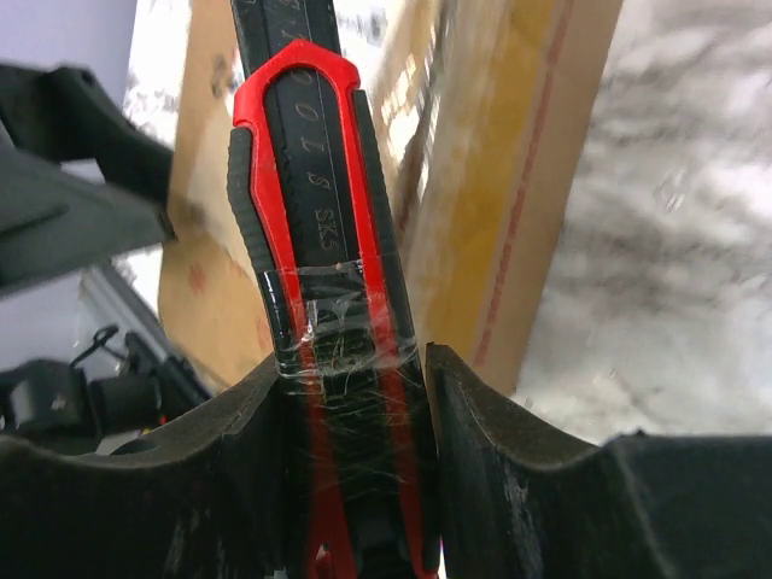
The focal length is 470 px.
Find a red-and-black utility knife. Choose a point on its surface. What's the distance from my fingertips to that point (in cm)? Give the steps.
Where the fingertips would meet: at (371, 355), depth ≈ 14.9 cm
Red-and-black utility knife: at (306, 192), depth ≈ 9.6 cm
Ahead = object depth − fingertip depth = 9.6 − 14.9 = -5.3 cm
Right of the fingertips ≈ -1.1 cm
Down from the fingertips ≈ -4.0 cm
Straight-line distance = √(ahead² + right² + down²) = √((-5.3)² + (-1.1)² + (-4.0)²) = 6.7 cm
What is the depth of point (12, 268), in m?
0.177
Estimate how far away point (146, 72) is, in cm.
52.9
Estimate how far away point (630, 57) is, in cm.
20.4
